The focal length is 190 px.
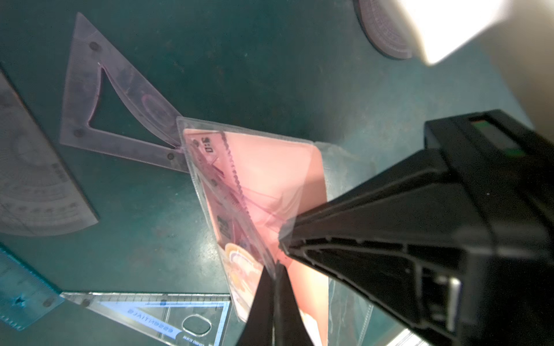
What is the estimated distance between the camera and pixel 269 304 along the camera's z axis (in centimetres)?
7.1

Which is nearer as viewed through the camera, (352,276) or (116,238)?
(352,276)

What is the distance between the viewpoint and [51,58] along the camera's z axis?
3.98 inches

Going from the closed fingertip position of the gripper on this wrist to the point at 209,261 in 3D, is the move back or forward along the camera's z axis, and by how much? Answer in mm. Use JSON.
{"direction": "forward", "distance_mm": 55}

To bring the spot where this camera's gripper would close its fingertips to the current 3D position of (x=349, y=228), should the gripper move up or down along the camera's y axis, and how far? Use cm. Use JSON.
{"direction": "up", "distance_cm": 2.7}

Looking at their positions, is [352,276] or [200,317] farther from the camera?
[200,317]

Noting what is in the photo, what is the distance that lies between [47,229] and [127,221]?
0.041 m

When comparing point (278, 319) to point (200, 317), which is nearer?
point (278, 319)

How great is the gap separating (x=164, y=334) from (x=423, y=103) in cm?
28.9

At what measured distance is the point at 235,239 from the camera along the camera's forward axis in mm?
108

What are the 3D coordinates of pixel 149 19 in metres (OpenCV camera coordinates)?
(-0.071, -0.079, 0.109)

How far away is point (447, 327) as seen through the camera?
6.6cm

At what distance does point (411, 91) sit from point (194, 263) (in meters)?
0.228

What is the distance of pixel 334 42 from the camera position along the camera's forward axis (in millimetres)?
144

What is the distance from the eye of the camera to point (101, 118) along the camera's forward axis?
4.42 inches

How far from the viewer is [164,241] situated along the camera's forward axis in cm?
13.7

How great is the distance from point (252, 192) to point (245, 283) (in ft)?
0.171

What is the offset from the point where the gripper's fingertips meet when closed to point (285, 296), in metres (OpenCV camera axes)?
(0.004, -0.005, -0.022)

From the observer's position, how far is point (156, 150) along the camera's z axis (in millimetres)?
124

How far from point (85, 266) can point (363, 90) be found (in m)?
0.233

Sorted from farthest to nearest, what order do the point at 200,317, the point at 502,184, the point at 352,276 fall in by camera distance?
the point at 200,317 → the point at 352,276 → the point at 502,184

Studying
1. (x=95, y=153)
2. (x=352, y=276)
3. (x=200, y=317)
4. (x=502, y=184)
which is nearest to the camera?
(x=502, y=184)

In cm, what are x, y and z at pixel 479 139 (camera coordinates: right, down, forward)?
(7.7, -1.0, 7.3)

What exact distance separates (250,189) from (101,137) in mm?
93

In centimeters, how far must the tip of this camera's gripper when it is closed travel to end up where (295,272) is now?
2.0

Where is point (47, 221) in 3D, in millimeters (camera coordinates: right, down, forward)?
(-135, 30, 115)

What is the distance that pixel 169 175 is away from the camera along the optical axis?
0.424 ft
